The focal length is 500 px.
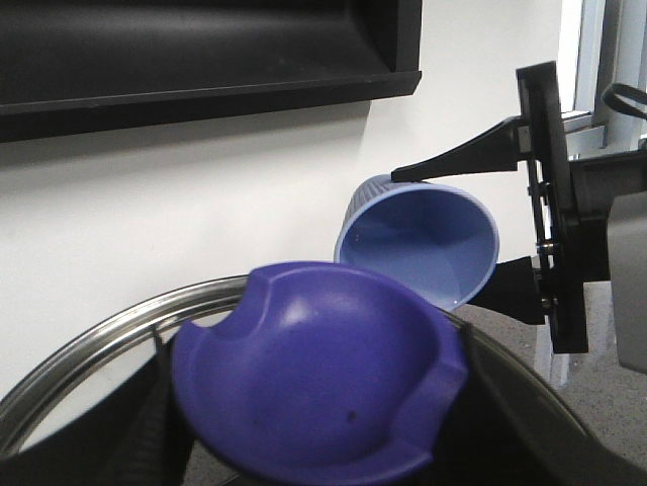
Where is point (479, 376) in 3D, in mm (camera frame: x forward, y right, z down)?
(98, 30, 30)

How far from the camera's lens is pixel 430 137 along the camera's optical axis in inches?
24.19

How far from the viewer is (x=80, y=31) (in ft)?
1.126

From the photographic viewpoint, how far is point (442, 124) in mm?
622

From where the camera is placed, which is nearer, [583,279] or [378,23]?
[583,279]

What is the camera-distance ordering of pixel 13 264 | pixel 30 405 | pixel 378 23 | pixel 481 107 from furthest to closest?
pixel 481 107 → pixel 378 23 → pixel 13 264 → pixel 30 405

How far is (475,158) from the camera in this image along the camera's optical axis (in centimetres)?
27.2

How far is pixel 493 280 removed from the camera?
0.290 meters

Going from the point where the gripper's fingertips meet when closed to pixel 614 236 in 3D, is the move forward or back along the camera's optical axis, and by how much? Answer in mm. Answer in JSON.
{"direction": "forward", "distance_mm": 87}

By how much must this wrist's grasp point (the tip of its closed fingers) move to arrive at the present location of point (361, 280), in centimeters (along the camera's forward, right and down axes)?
(0.6, 1.0, -1.9)

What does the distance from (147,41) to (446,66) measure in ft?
1.203

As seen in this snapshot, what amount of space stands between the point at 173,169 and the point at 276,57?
0.432 feet

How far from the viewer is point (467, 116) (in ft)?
2.118

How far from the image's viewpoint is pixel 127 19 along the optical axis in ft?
1.190

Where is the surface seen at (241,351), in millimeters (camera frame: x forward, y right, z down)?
(106, -18, 27)

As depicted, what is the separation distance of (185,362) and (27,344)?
37.8 cm

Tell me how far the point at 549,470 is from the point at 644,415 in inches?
19.58

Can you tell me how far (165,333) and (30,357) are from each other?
0.374 metres

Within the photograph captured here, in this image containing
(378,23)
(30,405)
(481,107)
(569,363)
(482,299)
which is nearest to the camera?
(30,405)

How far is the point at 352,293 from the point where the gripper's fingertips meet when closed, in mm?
18

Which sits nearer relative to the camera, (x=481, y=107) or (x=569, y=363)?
(x=569, y=363)

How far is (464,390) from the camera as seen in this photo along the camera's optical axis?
100 mm

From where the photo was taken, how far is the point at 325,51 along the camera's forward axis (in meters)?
0.451

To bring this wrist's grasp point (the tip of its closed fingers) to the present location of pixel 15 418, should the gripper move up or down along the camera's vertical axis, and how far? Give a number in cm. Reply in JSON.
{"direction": "down", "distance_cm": 2.3}

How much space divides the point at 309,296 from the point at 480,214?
0.580 ft

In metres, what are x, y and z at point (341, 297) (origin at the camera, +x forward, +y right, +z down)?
(0.121, 0.004, 0.018)

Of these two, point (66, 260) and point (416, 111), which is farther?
point (416, 111)
